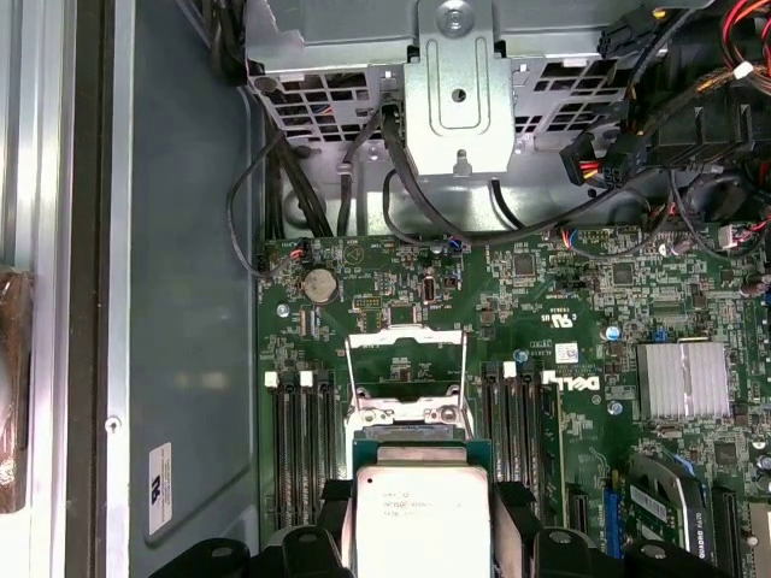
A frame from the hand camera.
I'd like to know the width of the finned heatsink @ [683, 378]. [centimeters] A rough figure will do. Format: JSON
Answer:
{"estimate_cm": 5}
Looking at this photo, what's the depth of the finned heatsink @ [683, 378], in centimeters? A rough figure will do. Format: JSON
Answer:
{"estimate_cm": 27}
